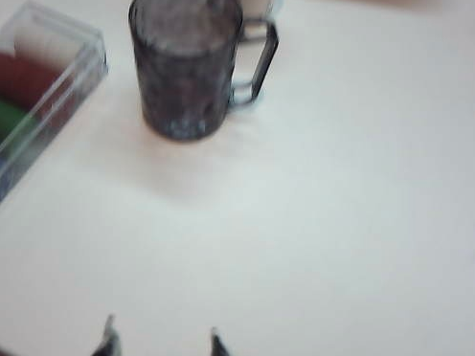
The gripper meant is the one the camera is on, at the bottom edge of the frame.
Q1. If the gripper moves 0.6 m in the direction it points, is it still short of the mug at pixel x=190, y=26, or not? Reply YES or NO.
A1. NO

